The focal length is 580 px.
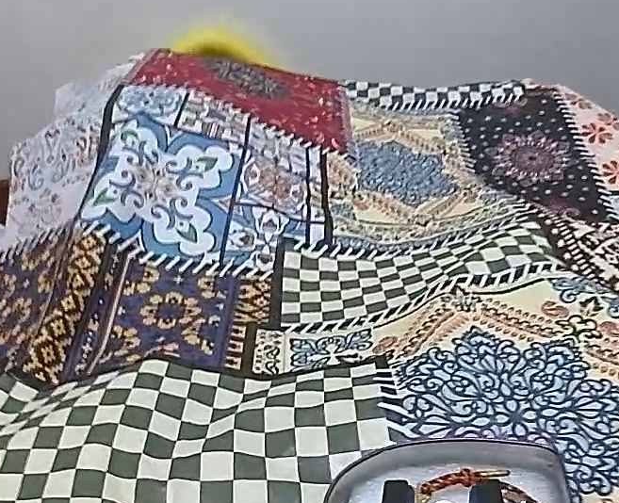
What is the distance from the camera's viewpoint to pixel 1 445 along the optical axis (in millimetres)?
246

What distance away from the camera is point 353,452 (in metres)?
0.251

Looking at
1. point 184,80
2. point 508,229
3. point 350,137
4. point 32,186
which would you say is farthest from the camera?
point 350,137

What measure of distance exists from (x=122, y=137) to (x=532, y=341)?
0.355 meters

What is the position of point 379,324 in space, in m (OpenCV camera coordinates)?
(0.044, 0.046, 0.360)

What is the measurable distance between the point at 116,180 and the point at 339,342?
0.705 ft

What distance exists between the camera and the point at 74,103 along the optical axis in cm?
52.6

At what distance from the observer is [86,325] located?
13.92 inches

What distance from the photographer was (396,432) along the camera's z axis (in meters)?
0.256

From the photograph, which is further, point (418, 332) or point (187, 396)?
point (418, 332)

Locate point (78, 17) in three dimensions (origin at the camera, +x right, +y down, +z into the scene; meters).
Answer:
(-0.549, -0.544, 1.181)

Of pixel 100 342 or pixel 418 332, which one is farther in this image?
pixel 100 342

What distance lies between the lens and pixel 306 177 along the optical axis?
0.532 m

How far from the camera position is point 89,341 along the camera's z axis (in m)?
0.350

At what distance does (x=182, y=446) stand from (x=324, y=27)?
119.0 cm

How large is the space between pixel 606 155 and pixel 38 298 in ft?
1.976

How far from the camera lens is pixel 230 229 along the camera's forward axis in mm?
455

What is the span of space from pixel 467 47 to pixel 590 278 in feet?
3.623

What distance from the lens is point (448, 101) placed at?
0.725 metres

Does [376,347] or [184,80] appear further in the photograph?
[184,80]

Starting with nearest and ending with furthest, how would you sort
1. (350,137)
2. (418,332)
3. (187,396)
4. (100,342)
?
(187,396) → (418,332) → (100,342) → (350,137)

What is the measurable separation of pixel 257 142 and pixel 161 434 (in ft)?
1.077

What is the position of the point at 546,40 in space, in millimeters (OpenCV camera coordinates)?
(568, -561, 1327)
